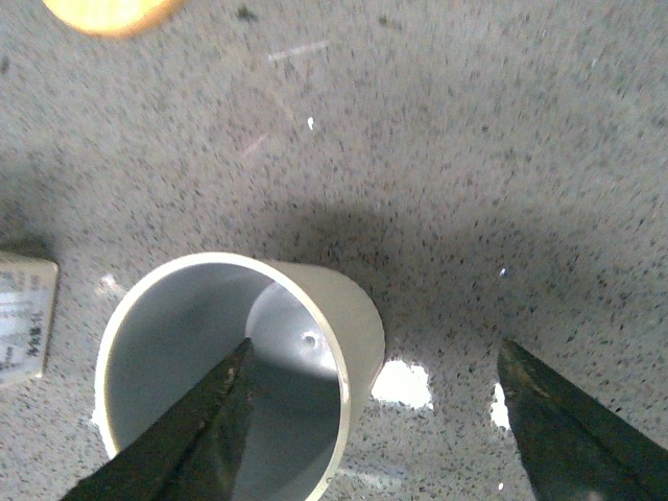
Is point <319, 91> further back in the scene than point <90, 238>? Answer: No
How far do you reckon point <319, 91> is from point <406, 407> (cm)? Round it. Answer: 17 cm
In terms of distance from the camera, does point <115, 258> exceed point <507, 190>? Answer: Yes
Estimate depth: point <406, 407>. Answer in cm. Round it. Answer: 20 cm
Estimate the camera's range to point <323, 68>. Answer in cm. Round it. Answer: 22 cm
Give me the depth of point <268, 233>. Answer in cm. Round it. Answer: 22 cm
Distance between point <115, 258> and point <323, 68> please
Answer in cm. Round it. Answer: 16 cm
